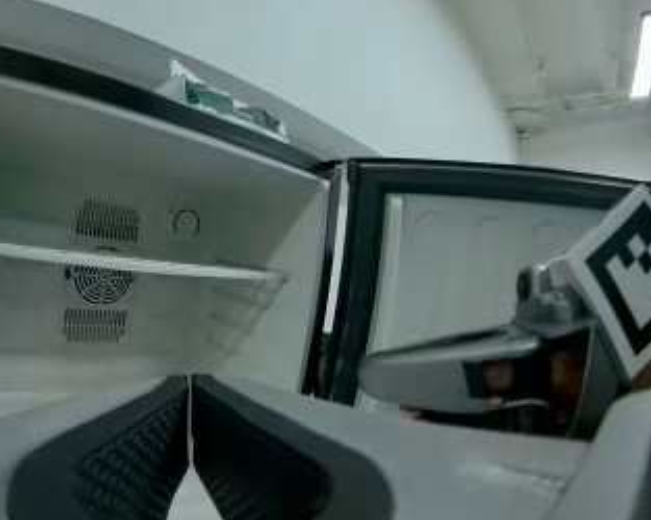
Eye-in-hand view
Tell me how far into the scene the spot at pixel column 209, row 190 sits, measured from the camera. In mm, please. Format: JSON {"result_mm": 413}
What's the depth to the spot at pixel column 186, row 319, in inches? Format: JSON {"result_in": 18.2}
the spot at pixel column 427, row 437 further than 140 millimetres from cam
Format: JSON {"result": false}
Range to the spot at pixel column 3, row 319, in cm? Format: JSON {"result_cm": 24.7}
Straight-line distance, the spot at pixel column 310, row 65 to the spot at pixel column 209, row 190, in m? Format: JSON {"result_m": 0.550}
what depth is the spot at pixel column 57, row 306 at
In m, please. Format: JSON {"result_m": 0.302}
